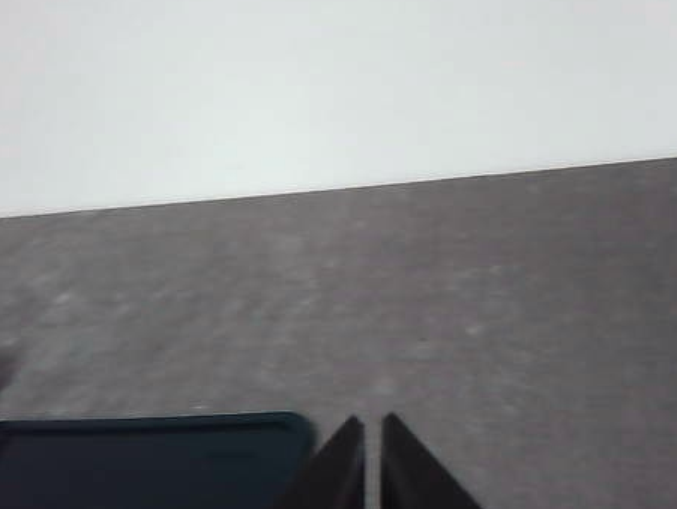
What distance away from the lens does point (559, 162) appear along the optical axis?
0.724 meters

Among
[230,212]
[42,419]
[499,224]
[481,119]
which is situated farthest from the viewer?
[230,212]

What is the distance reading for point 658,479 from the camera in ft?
1.215

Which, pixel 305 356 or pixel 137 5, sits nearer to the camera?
pixel 305 356

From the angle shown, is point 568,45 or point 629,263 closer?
point 629,263

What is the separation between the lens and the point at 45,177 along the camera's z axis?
87.3 centimetres

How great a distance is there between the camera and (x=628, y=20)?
25.33 inches

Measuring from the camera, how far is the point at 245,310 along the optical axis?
0.604 m

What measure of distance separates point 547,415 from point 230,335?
0.888 ft

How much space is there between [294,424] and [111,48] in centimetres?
51.2

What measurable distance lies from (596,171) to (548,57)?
0.129 m

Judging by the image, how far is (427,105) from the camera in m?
0.724

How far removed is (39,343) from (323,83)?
0.383 metres

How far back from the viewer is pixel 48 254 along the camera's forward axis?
784mm

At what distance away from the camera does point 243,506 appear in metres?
0.408

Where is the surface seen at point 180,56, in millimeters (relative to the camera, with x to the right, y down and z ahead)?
(-171, -216, 755)

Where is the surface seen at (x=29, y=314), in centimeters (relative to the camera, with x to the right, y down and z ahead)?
(-29.8, 5.8, 67.0)

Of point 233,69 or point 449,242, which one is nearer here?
point 449,242

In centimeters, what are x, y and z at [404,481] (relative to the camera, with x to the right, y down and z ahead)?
(0.9, 3.2, 9.4)

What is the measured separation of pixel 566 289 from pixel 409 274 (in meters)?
0.138

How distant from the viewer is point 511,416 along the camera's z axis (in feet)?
1.420

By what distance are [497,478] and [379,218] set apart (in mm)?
360

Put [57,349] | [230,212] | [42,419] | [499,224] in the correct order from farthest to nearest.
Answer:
[230,212]
[499,224]
[57,349]
[42,419]
